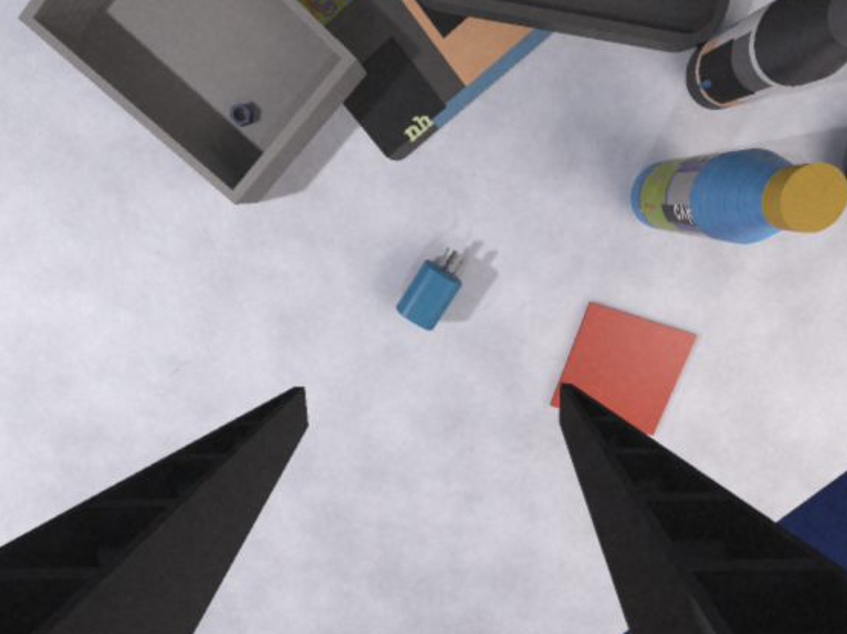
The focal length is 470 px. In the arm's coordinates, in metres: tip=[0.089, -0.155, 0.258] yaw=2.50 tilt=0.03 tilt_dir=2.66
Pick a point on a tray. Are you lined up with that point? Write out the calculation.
Tray: at (196, 49)
Spot straight below the gripper: (444, 279)
Offset right in the picture ≈ -0.161 m
Offset up in the picture ≈ 0.154 m
Picture right, in the arm's axes = (cos(yaw), sin(yaw)) = (cos(2.50), sin(2.50)) = (-0.801, 0.598)
Picture up, in the arm's axes = (-sin(yaw), cos(yaw)) = (-0.598, -0.801)
Move = offset right × picture right + offset up × picture up = -0.161 × (-0.801, 0.598) + 0.154 × (-0.598, -0.801) = (0.037, -0.220) m
New position = tip + move = (0.089, -0.155) + (0.037, -0.220) = (0.126, -0.375) m
Length of the move = √(0.037² + (-0.220)²) = 0.223 m
Lined up (within 0.02 m)? 0.223 ≥ 0.02, so no
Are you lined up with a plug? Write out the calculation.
Plug: at (430, 292)
Spot straight below the gripper: (444, 279)
Offset right in the picture ≈ -0.010 m
Offset up in the picture ≈ -0.010 m
Picture right, in the arm's axes = (cos(yaw), sin(yaw)) = (cos(2.50), sin(2.50)) = (-0.801, 0.598)
Picture up, in the arm's axes = (-sin(yaw), cos(yaw)) = (-0.598, -0.801)
Move = offset right × picture right + offset up × picture up = -0.010 × (-0.801, 0.598) + (-0.010) × (-0.598, -0.801) = (0.014, 0.002) m
New position = tip + move = (0.089, -0.155) + (0.014, 0.002) = (0.103, -0.153) m
Length of the move = √(0.014² + 0.002²) = 0.014 m
Lined up (within 0.02 m)? 0.014 < 0.02, so yes
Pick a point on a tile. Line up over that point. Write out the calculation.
Tile: at (626, 364)
Spot straight below the gripper: (444, 279)
Offset right in the picture ≈ 0.142 m
Offset up in the picture ≈ -0.078 m
Picture right, in the arm's axes = (cos(yaw), sin(yaw)) = (cos(2.50), sin(2.50)) = (-0.801, 0.598)
Picture up, in the arm's axes = (-sin(yaw), cos(yaw)) = (-0.598, -0.801)
Move = offset right × picture right + offset up × picture up = 0.142 × (-0.801, 0.598) + (-0.078) × (-0.598, -0.801) = (-0.067, 0.147) m
New position = tip + move = (0.089, -0.155) + (-0.067, 0.147) = (0.022, -0.008) m
Length of the move = √((-0.067)² + 0.147²) = 0.162 m
Lined up already (within 0.02 m)? 0.162 ≥ 0.02, so no
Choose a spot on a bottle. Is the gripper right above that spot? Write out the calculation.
Bottle: at (739, 196)
Spot straight below the gripper: (444, 279)
Offset right in the picture ≈ 0.147 m
Offset up in the picture ≈ 0.055 m
Picture right, in the arm's axes = (cos(yaw), sin(yaw)) = (cos(2.50), sin(2.50)) = (-0.801, 0.598)
Picture up, in the arm's axes = (-sin(yaw), cos(yaw)) = (-0.598, -0.801)
Move = offset right × picture right + offset up × picture up = 0.147 × (-0.801, 0.598) + 0.055 × (-0.598, -0.801) = (-0.151, 0.044) m
New position = tip + move = (0.089, -0.155) + (-0.151, 0.044) = (-0.062, -0.111) m
Length of the move = √((-0.151)² + 0.044²) = 0.157 m
Lined up (within 0.02 m)? 0.157 ≥ 0.02, so no
